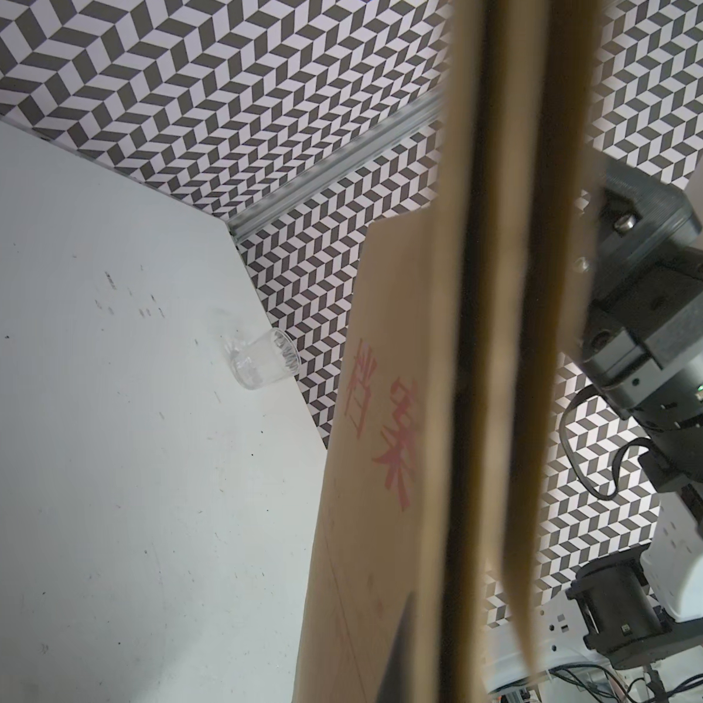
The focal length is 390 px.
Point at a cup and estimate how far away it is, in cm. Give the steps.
Position in the image: (265, 359)
Endpoints: (254, 339), (275, 381)
Size in the image = √((275 - 254)² + (381 - 339)²) = 47 px
Physical size ≈ 6.6 cm
Depth = focal length · physical size / size in the image = 390 · 6.6 / 47 = 54.8 cm
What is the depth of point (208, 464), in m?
0.477
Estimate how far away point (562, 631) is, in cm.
40.1
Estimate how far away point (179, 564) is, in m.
0.391
